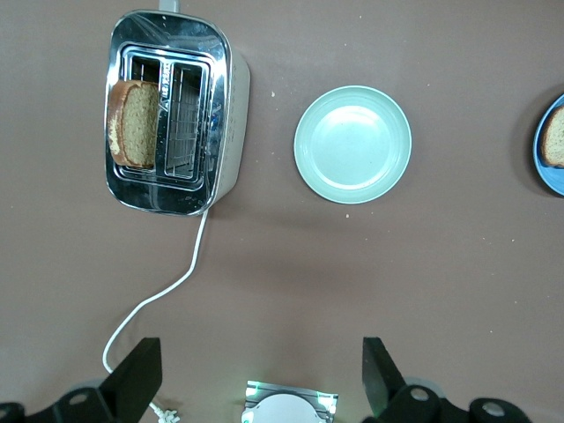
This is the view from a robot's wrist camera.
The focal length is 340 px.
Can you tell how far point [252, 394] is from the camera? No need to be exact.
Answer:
739 mm.
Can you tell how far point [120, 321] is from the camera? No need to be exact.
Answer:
708 mm.
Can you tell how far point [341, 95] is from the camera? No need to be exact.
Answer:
568 mm.
